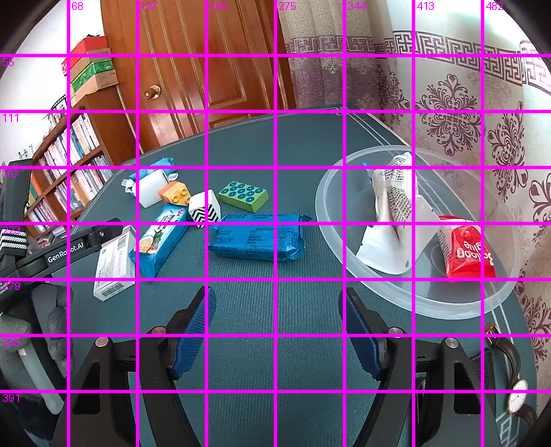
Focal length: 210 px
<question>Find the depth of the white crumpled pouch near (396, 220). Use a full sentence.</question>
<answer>Measured from the camera, the white crumpled pouch near (396, 220) is 15.2 cm away.</answer>
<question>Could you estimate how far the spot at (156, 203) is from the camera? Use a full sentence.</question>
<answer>From where the picture was taken, the spot at (156, 203) is about 31.6 cm away.</answer>
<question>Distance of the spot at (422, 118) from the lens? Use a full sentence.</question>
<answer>The distance between the lens and the spot at (422, 118) is 26.0 cm.</answer>
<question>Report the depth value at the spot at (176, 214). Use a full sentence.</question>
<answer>From where the picture was taken, the spot at (176, 214) is about 24.3 cm away.</answer>
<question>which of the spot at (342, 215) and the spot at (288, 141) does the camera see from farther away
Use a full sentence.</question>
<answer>From the camera's viewpoint, the farther of the spot at (342, 215) and the spot at (288, 141) is the spot at (288, 141).</answer>
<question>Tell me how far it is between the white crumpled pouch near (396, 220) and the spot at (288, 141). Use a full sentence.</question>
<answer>The actual distance between the white crumpled pouch near (396, 220) and the spot at (288, 141) is close to 28.0 cm.</answer>
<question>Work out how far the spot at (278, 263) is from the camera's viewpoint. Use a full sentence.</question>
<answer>In this image, the depth of the spot at (278, 263) is roughly 19.1 cm.</answer>
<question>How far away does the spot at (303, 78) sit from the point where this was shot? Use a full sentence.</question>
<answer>The spot at (303, 78) has a depth from the camera of 44.7 cm.</answer>
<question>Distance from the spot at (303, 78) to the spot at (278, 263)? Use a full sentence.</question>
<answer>The vector from the spot at (278, 263) to the spot at (303, 78) has a length of 50.9 cm.</answer>
